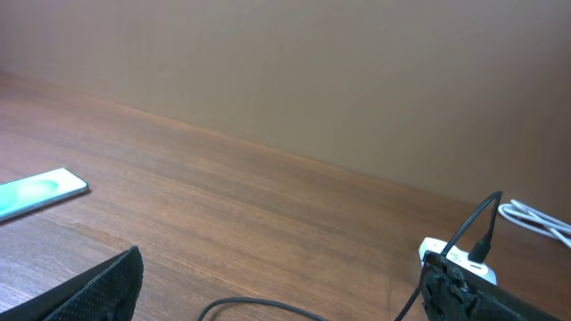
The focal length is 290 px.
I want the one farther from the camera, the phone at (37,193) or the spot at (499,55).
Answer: the spot at (499,55)
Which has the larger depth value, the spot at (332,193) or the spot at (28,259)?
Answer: the spot at (332,193)
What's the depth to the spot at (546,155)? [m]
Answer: 0.516 m
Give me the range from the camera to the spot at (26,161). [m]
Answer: 0.419 m
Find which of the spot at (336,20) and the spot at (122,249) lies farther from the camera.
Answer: the spot at (336,20)
